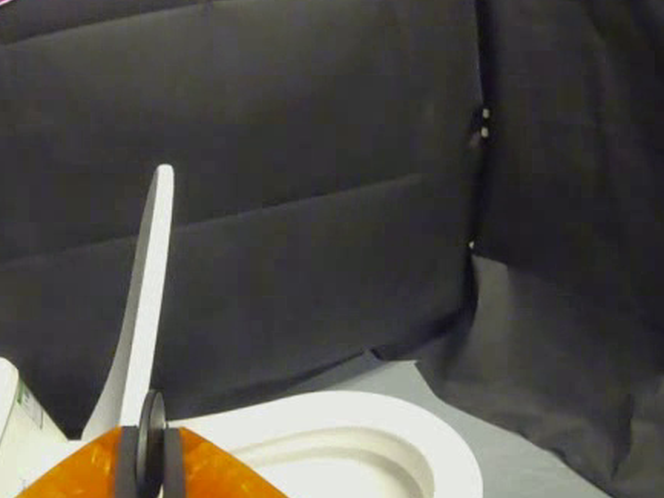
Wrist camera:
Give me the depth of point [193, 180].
Roughly 83.1 centimeters.
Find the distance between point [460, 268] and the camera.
125.0 centimeters.
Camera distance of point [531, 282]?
Roughly 112.6 centimeters.
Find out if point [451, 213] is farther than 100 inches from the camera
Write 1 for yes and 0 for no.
0
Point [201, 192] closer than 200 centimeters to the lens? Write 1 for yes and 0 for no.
1
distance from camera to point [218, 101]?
Approximately 78.1 centimeters.
